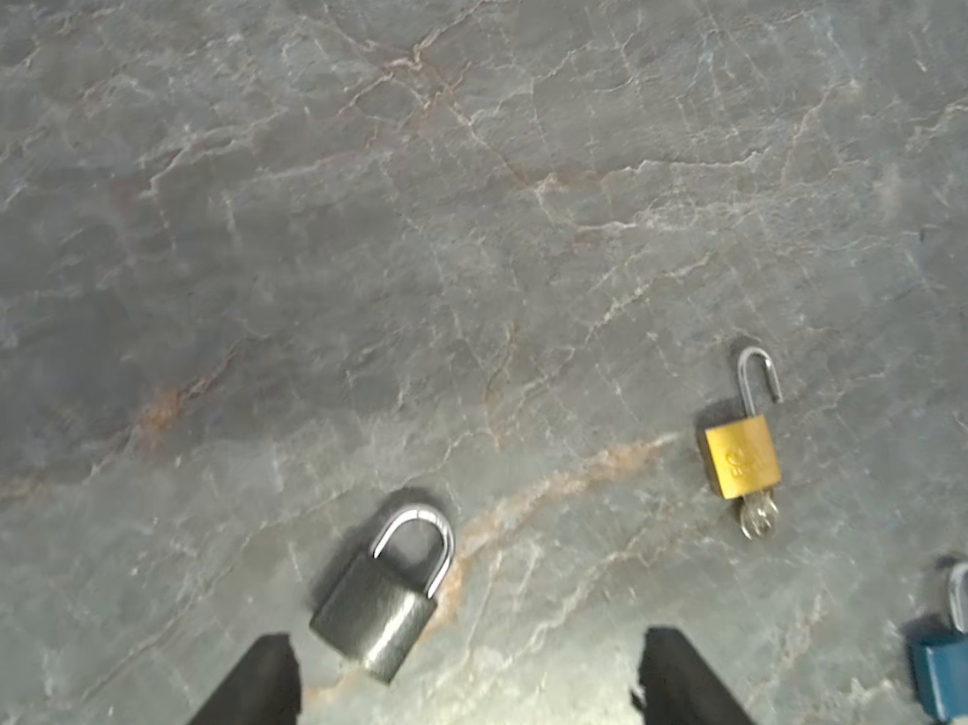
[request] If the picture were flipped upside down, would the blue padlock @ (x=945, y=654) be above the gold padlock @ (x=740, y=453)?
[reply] Yes
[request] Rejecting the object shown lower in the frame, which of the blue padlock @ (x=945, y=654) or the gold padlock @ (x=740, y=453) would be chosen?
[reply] The gold padlock
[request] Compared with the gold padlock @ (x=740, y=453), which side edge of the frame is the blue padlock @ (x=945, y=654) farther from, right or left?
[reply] Left
